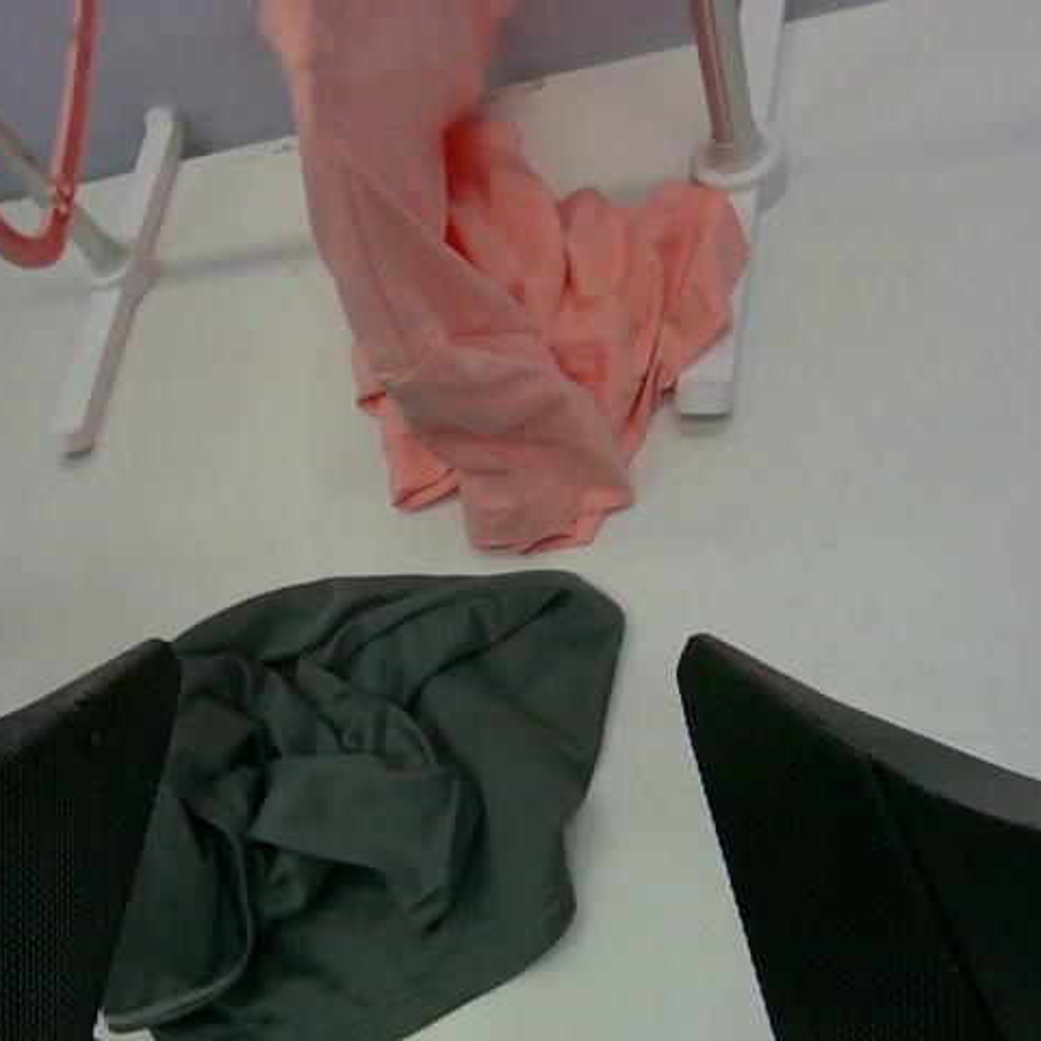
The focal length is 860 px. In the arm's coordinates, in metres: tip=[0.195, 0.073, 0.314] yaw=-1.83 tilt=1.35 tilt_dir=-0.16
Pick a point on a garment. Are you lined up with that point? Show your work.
Garment: pixel (523, 324)
Going straight down, the gripper lands at: (684, 837)
Error right in the picture ≈ -0.035 m
Error up in the picture ≈ 0.235 m
Picture right, in the arm's axes = (cos(yaw), sin(yaw)) = (cos(-1.83), sin(-1.83)) = (-0.256, -0.967)
Picture up, in the arm's axes = (-sin(yaw), cos(yaw)) = (0.967, -0.256)
Move = error right × picture right + error up × picture up = -0.035 × (-0.256, -0.967) + 0.235 × (0.967, -0.256) = (0.236, -0.026) m
Target = tip + move = (0.195, 0.073) + (0.236, -0.026) = (0.431, 0.047) m
Distance to move = √(0.236² + (-0.026)²) = 0.237 m
Lined up (within 0.02 m)? 0.237 ≥ 0.02, so no
